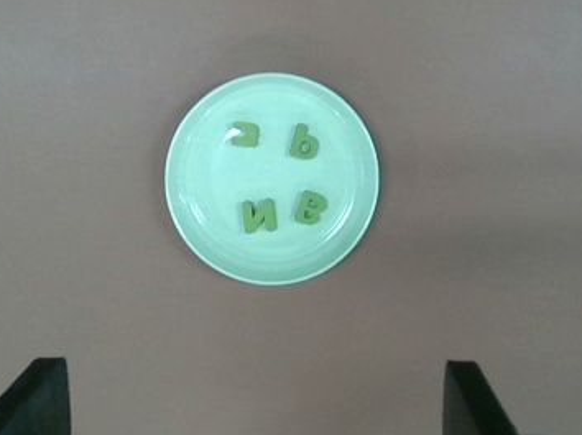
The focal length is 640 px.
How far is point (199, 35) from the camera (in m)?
0.607
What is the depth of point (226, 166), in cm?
61.5
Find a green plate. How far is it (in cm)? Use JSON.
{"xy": [196, 232], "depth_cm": 60.9}
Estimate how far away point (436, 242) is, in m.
0.635
